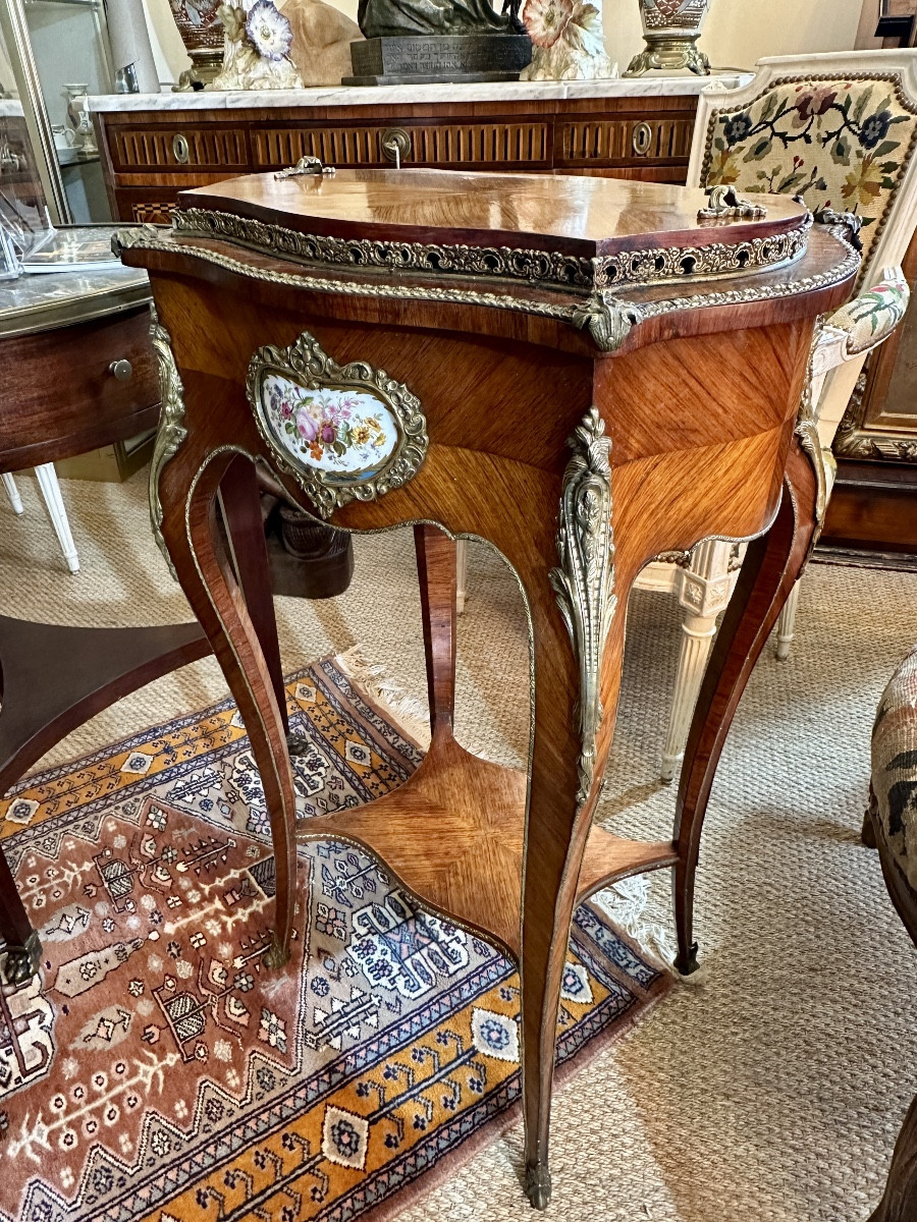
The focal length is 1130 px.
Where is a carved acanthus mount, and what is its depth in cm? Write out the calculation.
Position in the image: (587, 575)
Opposite edges: (583, 802), (594, 407)
Size in the image = √((594 − 583)² + (802 − 407)²) = 395 px
True size ≈ 26.9 cm
Depth = focal length × true size ÷ size in the image = 1130 × 26.9 ÷ 395 = 77.0 cm
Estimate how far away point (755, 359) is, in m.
0.80
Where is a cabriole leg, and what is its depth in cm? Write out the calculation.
Position in the image: (736, 670)
Opposite edges: (678, 966), (799, 446)
Size in the image = √((799 − 678)² + (966 − 446)²) = 534 px
True size ≈ 51.9 cm
Depth = focal length × true size ÷ size in the image = 1130 × 51.9 ÷ 534 = 109.8 cm
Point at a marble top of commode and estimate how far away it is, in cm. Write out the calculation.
Position in the image: (424, 96)
Opposite edges: (87, 105), (752, 75)
Size in the image = √((752 − 87)² + (105 − 75)²) = 666 px
True size ≈ 102.1 cm
Depth = focal length × true size ÷ size in the image = 1130 × 102.1 ÷ 666 = 173.2 cm
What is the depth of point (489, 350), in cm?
76.7
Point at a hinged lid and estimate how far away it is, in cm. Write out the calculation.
Position in the image: (501, 224)
Opposite edges: (178, 209), (805, 238)
Size in the image = √((805 − 178)² + (238 − 209)²) = 628 px
True size ≈ 45.2 cm
Depth = focal length × true size ÷ size in the image = 1130 × 45.2 ÷ 628 = 81.3 cm
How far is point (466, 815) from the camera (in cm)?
141.1
